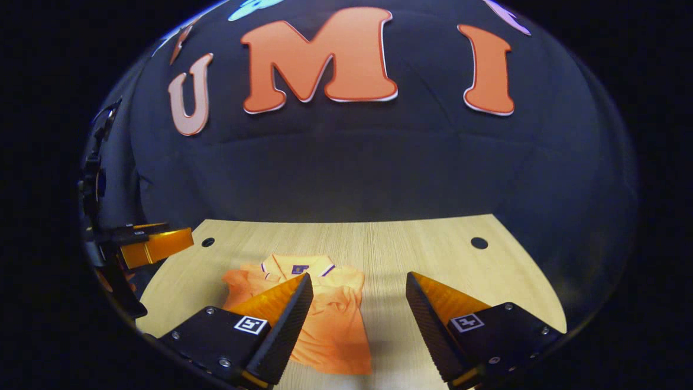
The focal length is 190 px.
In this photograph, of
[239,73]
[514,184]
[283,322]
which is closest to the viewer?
[283,322]

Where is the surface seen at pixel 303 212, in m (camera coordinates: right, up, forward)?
(-0.128, -0.058, 0.553)

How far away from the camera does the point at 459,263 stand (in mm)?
373

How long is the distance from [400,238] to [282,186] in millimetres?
359

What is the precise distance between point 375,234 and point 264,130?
0.43m

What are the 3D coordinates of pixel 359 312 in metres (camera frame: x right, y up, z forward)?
(0.023, -0.256, 0.301)

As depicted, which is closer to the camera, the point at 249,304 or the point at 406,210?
the point at 249,304

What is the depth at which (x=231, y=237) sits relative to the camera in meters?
0.54

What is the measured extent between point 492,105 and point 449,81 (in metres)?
0.12

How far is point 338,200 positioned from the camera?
517 mm

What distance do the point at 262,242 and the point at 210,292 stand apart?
0.25 meters

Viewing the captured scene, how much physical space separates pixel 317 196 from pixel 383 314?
0.37m

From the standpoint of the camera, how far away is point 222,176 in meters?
0.48

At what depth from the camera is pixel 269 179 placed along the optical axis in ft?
1.59

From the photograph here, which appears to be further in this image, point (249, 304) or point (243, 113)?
point (243, 113)

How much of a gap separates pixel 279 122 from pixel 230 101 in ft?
0.51

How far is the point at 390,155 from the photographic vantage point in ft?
1.38

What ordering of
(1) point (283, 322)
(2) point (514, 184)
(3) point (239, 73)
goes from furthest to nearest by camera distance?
(2) point (514, 184) → (3) point (239, 73) → (1) point (283, 322)

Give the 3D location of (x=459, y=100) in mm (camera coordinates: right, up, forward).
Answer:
(242, 238, 312)

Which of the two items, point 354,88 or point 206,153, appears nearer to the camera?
point 354,88

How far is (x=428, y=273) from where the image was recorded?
36.6cm

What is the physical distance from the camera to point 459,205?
50.1 cm

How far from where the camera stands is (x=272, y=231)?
22.25 inches
